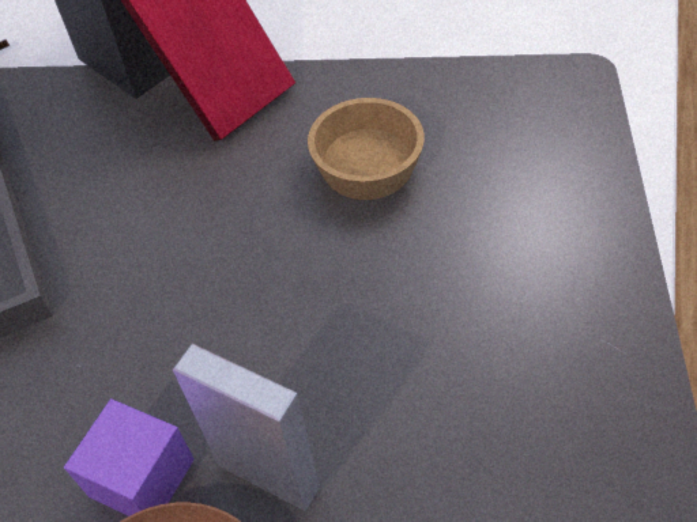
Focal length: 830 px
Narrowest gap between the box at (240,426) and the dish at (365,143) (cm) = 15
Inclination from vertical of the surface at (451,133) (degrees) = 90
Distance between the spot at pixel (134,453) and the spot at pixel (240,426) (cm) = 6
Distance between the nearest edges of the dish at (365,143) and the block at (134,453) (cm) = 17
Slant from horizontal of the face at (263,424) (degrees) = 90
